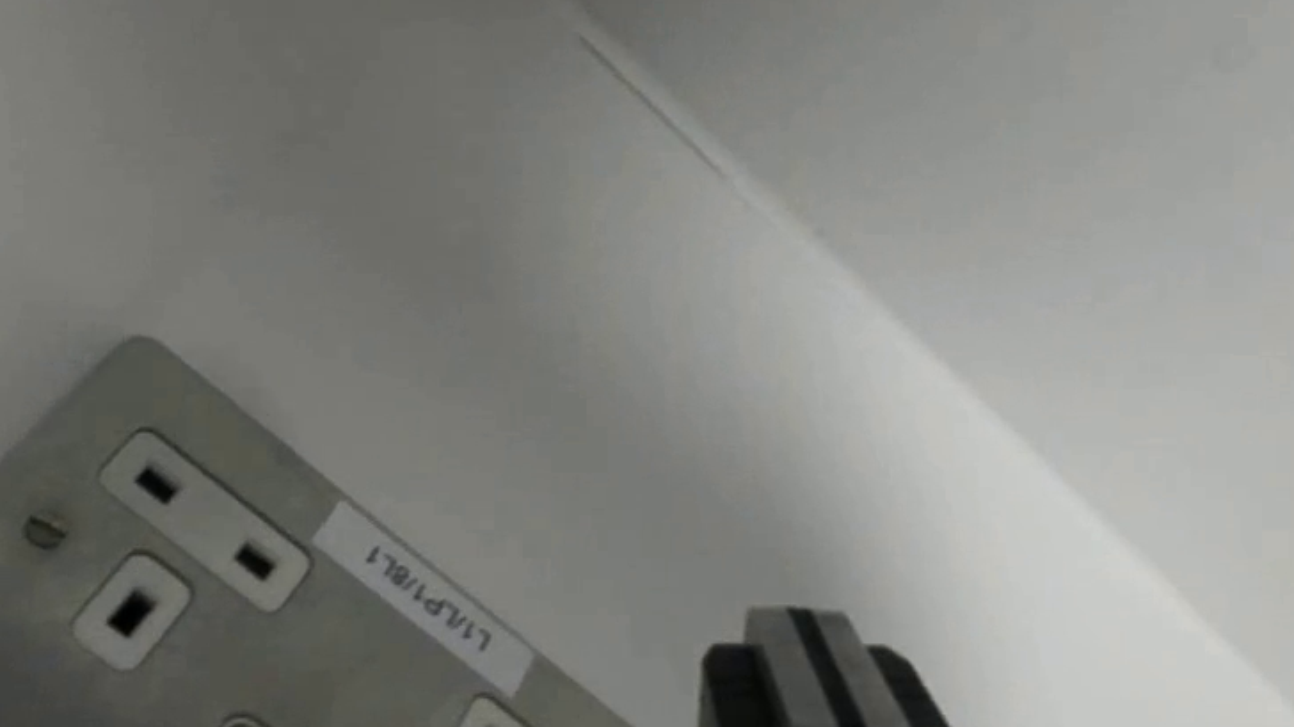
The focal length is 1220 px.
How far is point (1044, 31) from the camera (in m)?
0.283
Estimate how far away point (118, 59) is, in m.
0.248
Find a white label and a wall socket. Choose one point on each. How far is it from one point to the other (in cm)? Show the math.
White label: at (354, 541), depth ≈ 23.9 cm
Wall socket: at (164, 656), depth ≈ 21.1 cm
Gap across the image ≈ 3.5 cm
Depth gap = 23.9 - 21.1 = 2.8 cm
Distance = √(gap across the image² + depth gap²) = √(3.5² + 2.8²) = 4.5 cm
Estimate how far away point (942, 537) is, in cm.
33.7
